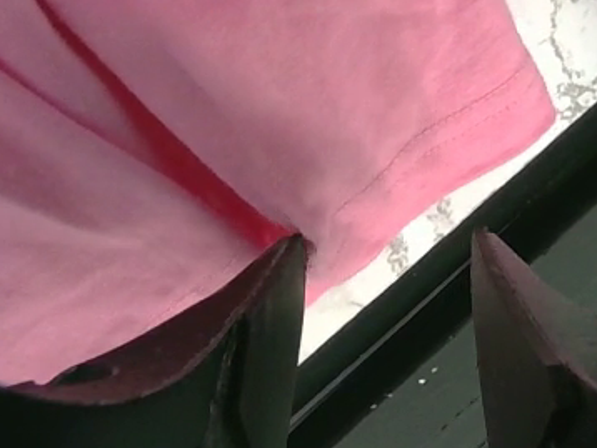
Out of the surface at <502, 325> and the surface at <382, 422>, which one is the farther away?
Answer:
The surface at <382, 422> is the more distant one.
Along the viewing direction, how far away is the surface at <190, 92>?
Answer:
13.7 centimetres from the camera.
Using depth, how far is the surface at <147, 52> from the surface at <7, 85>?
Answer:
Estimated: 2.6 centimetres.
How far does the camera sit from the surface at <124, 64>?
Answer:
It's roughly 13.2 centimetres from the lens.
